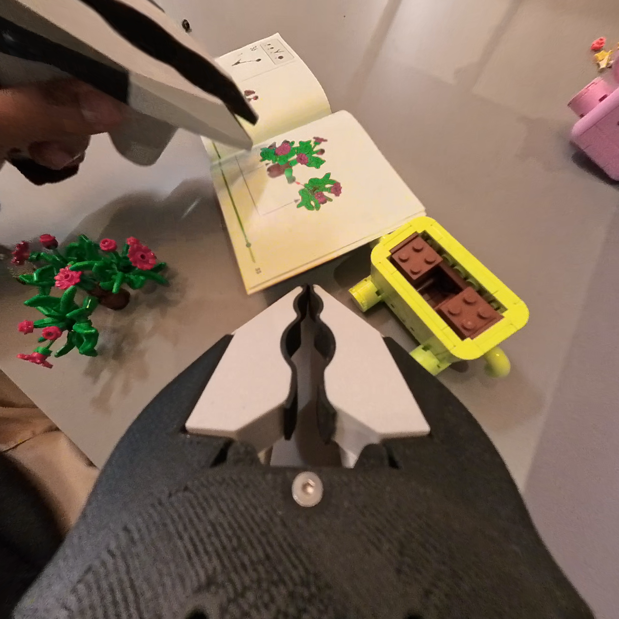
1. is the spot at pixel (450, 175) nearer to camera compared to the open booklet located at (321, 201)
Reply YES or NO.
NO.
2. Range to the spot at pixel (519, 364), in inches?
Around 5.4 in.
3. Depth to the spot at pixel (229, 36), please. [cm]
Around 26.5 cm.
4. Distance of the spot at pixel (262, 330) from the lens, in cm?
Around 9.7 cm.
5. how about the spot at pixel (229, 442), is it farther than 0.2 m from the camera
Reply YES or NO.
NO.
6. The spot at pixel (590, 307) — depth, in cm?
Around 14.2 cm.
